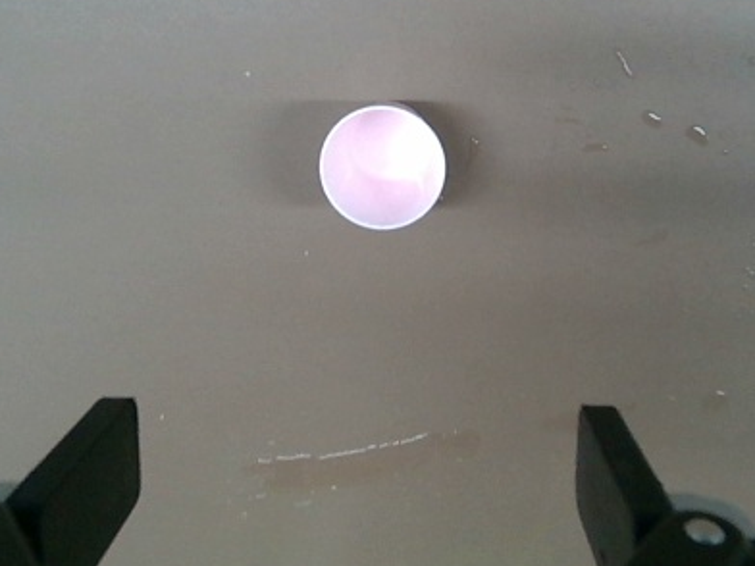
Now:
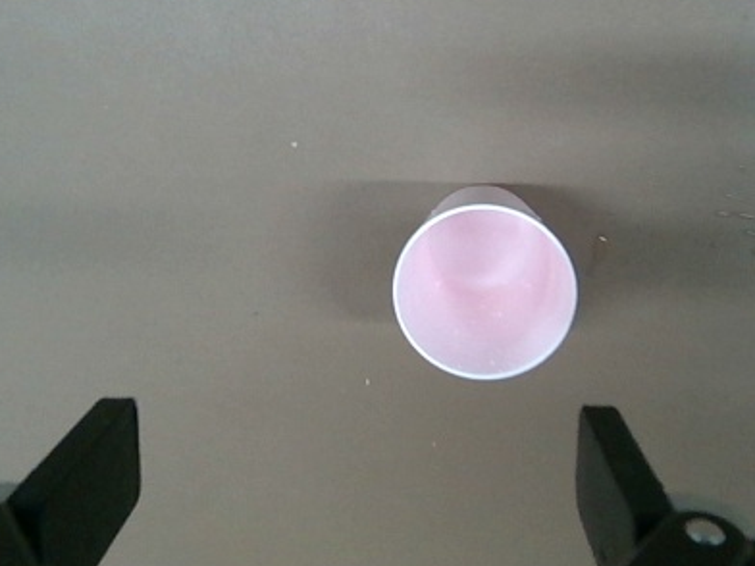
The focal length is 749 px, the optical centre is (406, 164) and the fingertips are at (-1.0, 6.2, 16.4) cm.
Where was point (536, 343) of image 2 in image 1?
[419, 204]
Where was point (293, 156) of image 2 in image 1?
[247, 83]
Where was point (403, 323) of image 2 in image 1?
[327, 190]
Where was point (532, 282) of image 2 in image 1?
[420, 165]
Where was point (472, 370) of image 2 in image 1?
[375, 223]
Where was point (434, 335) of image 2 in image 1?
[349, 199]
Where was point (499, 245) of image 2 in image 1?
[396, 136]
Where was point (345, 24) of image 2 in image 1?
out of view
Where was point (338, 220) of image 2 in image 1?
[280, 131]
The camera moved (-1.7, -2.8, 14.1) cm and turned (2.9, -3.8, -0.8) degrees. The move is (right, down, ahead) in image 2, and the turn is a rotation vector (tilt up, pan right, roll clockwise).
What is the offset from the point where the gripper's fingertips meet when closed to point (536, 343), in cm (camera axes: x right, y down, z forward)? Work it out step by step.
In image 1: (419, 204)
Lens distortion: small
Without the rotation = (419, 204) rotated by (-2.9, 3.8, 0.8) degrees = (468, 243)
Disparity in y = 243 - 343 = -100 px
Pixels from centre = 243 - 164 = 79 px
Depth = (focal length * move down - pixels from centre * move ahead) / disparity = (749 * (-2.8) - 79 * 14.1) / (-100) = (-2097.2 - 1113.9) / (-100) = -3211.1 / (-100) = 32.1 cm
Right of the camera = (x - centre x) * depth / focal length = (536 - 406) * 32.1 / 749 = 5.6 cm
Down from the camera = (y - centre y) * depth / focal length = (343 - 164) * 32.1 / 749 = 7.7 cm
From the fingertips = (right, down, depth) - fingertips = (5.6, 7.7, 32.1) - (-1.0, 6.2, 16.4) = (6.6, 1.5, 15.7) cm
Is that point where the fingertips would close? no
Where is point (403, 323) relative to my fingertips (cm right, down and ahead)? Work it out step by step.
In image 1: (327, 190)
Lens distortion: small
Without the rotation = (327, 190) rotated by (-2.9, 3.8, 0.8) degrees = (376, 227)
Disparity in y = 227 - 323 = -96 px
Pixels from centre = 227 - 164 = 63 px
Depth = (focal length * move down - pixels from centre * move ahead) / disparity = (749 * (-2.8) - 63 * 14.1) / (-96) = (-2097.2 - 888.3) / (-96) = -2985.5 / (-96) = 31.1 cm
Right of the camera = (x - centre x) * depth / focal length = (403 - 406) * 31.1 / 749 = -0.1 cm
Down from the camera = (y - centre y) * depth / focal length = (323 - 164) * 31.1 / 749 = 6.6 cm
From the fingertips = (right, down, depth) - fingertips = (-0.1, 6.6, 31.1) - (-1.0, 6.2, 16.4) = (0.9, 0.4, 14.7) cm
Is that point where the fingertips would close? no
